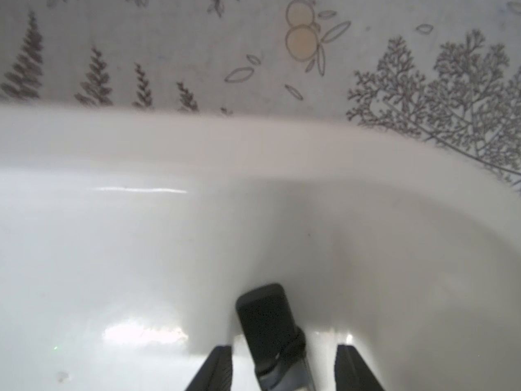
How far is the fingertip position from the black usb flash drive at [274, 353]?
The gap is 0.4 centimeters.

